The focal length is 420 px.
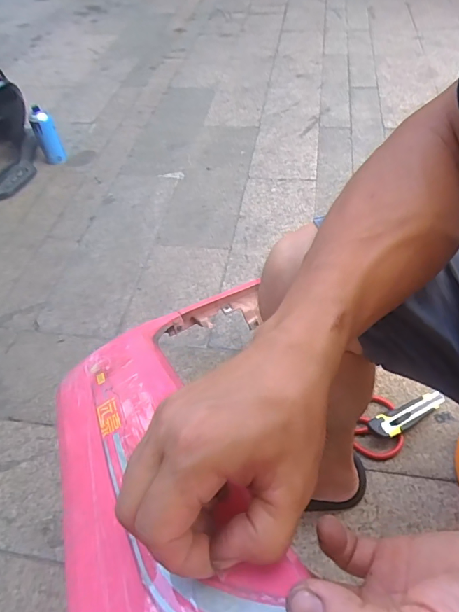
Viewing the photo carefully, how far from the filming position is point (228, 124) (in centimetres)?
130.7

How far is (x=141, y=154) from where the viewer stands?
4.073 feet

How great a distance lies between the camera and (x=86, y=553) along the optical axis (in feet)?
0.766

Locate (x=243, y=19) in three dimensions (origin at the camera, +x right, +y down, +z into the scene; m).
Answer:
(0.062, -1.229, 1.795)

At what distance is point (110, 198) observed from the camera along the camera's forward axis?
44.95 inches

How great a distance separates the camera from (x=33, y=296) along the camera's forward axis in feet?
3.078

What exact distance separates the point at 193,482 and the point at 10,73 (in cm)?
171.6

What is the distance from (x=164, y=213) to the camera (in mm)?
1087

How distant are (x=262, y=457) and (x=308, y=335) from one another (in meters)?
0.068

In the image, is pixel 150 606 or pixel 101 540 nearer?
pixel 150 606

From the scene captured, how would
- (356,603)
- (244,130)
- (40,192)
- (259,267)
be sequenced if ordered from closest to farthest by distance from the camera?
(356,603)
(259,267)
(40,192)
(244,130)

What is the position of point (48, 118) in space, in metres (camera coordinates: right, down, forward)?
(-0.497, -0.514, 1.146)

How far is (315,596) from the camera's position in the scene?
16.4 centimetres

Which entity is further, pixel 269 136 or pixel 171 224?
pixel 269 136

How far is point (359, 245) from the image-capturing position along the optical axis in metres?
0.251

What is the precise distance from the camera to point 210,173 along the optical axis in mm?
1176

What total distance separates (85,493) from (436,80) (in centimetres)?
163.3

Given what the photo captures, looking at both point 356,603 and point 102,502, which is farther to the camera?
point 102,502

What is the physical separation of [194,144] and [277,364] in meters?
1.175

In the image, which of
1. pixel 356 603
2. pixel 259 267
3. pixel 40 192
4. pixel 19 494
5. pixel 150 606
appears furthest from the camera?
pixel 40 192

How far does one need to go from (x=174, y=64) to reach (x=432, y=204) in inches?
60.66

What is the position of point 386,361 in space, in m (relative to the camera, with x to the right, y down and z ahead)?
(0.140, 0.050, 0.372)

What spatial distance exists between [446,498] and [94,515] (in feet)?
1.883
